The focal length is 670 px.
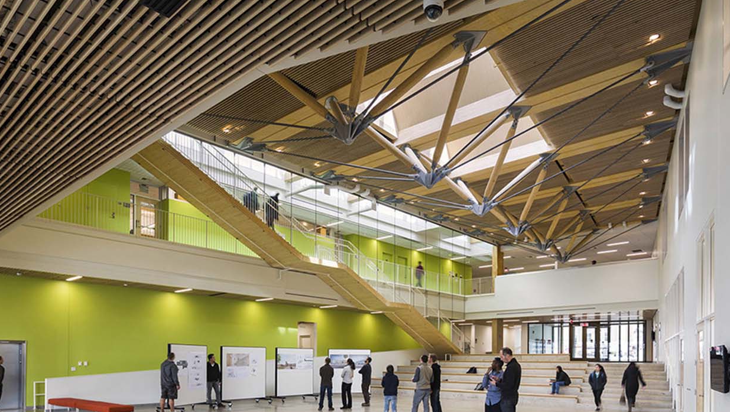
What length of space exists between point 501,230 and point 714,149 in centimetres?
2067

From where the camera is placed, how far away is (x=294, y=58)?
6686 millimetres

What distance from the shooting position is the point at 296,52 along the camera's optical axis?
654cm

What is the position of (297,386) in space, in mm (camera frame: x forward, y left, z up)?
(21674, 2205, -5864)

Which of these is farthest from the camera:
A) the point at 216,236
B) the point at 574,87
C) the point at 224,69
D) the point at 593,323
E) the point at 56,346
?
the point at 593,323

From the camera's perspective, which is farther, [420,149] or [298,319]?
[298,319]

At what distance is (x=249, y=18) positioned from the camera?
5.87 m

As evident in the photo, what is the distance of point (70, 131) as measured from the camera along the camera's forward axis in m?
8.49

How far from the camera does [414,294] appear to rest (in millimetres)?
29880

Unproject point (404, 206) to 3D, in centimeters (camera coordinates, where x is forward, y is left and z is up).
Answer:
(2620, -154, 0)

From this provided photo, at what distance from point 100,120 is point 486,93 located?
37.0 feet

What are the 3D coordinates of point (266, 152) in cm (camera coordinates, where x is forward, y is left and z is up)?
(1874, 275, 149)

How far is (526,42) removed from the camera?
41.5 feet

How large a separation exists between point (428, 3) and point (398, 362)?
25936 mm

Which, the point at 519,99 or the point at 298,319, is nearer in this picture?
the point at 519,99

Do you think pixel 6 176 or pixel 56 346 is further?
pixel 56 346

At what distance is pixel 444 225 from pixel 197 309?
1176 centimetres

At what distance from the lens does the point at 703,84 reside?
35.9 feet

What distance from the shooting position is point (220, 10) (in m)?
5.79

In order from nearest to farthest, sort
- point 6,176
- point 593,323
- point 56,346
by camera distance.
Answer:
point 6,176
point 56,346
point 593,323

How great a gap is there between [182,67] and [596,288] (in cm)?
2553

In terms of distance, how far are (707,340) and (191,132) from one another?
12.4m

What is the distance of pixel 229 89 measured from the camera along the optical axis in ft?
24.0
